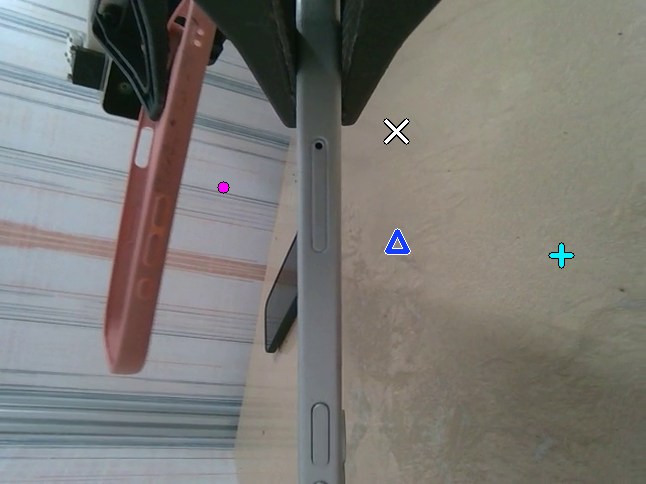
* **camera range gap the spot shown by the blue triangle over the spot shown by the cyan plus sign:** 11 centimeters
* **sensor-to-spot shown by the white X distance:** 26 centimeters
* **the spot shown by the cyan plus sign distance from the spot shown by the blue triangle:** 11 centimeters
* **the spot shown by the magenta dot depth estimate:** 65 centimeters
